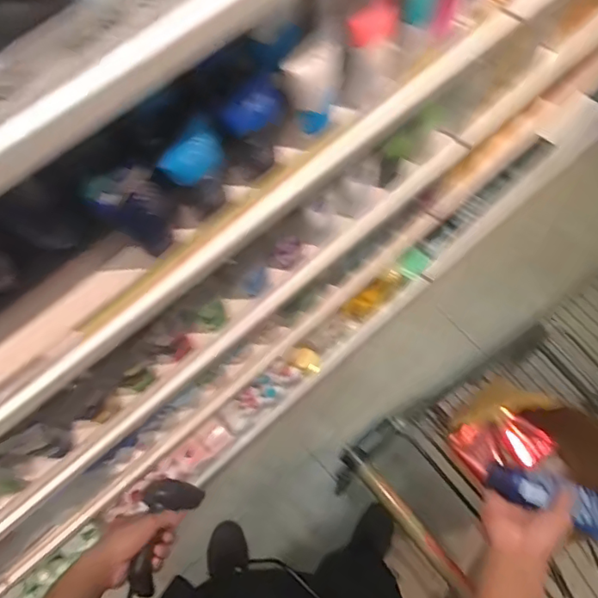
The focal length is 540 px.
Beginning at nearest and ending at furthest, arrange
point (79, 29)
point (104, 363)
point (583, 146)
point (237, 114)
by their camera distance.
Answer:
point (79, 29) < point (237, 114) < point (104, 363) < point (583, 146)

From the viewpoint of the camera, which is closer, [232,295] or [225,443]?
[232,295]

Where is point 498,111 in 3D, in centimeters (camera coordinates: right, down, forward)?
(43.1, -40.3, 115.2)

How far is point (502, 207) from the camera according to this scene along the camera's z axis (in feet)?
6.65

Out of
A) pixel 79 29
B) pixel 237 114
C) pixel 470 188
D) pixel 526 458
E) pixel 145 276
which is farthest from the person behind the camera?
pixel 470 188

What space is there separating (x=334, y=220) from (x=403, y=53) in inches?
14.27

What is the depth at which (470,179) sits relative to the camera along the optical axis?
1.56 m

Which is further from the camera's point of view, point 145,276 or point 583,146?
point 583,146

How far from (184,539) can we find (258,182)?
1.49 m

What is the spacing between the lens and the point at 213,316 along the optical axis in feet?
3.17

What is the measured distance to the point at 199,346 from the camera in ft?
3.19

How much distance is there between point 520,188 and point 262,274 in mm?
1411

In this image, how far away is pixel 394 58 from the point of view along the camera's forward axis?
0.71 metres

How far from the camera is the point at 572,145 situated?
2035mm

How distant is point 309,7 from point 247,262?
16.20 inches

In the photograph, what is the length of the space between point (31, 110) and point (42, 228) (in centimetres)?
23.0

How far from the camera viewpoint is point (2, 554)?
1206 mm

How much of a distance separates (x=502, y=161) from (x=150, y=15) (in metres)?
1.42

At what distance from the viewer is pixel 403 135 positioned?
1.01 m

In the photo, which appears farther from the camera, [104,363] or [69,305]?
[104,363]

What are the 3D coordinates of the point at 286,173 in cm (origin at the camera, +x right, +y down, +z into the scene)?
(-1.4, -15.8, 69.8)

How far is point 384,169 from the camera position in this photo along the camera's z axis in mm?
1032

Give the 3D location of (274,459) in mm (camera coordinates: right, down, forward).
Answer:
(-79, 556, 1875)
